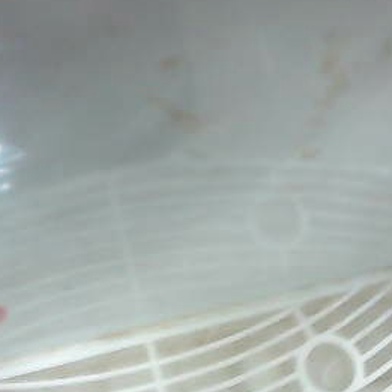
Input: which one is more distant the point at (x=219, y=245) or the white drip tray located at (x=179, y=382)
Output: The white drip tray located at (x=179, y=382) is further.
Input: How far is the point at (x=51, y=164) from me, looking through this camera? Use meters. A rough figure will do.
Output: Approximately 0.12 m.
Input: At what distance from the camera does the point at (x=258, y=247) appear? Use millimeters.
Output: 193 mm.
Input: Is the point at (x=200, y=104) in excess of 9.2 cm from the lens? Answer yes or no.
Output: yes
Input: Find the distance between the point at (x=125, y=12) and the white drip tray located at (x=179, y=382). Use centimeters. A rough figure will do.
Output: The distance is about 17 cm.
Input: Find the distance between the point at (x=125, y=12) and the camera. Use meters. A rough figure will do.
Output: It's roughly 0.09 m from the lens.
